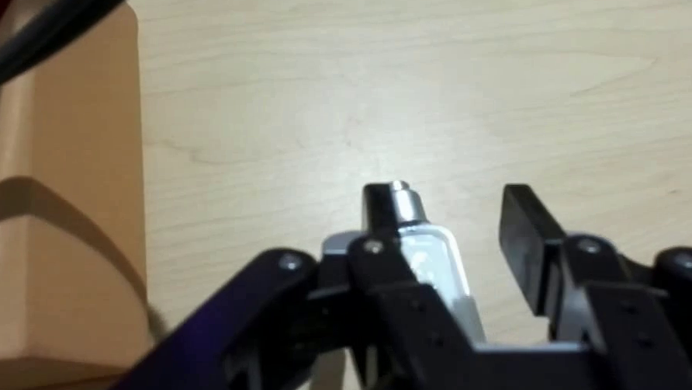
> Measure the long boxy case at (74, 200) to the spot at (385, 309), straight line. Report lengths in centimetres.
~12.7 centimetres
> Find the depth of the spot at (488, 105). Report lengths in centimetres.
~26.3 centimetres
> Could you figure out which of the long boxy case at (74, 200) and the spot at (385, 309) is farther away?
the long boxy case at (74, 200)
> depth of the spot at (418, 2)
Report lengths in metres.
~0.287 metres
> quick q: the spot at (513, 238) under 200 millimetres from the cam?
yes
